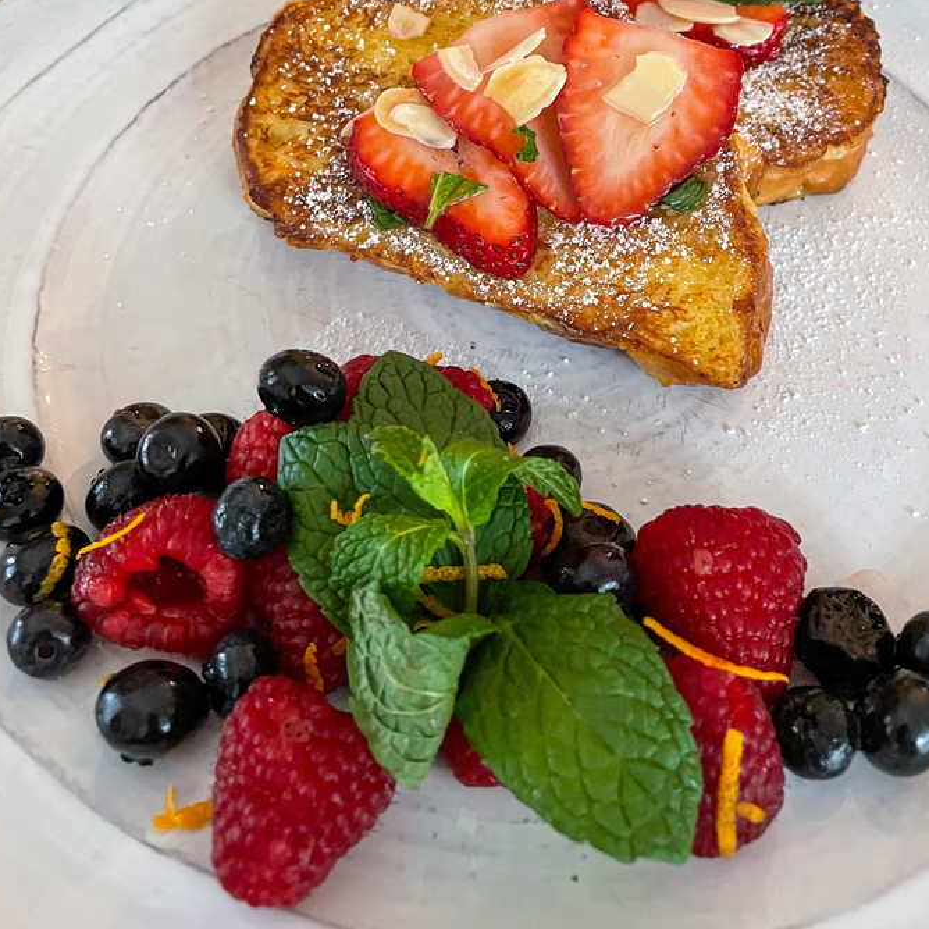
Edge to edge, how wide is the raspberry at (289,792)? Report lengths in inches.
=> 0.9 inches
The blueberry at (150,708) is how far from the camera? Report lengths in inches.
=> 9.0 inches
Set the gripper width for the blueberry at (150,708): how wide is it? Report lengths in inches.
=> 0.6 inches
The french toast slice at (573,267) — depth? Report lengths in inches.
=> 11.3 inches
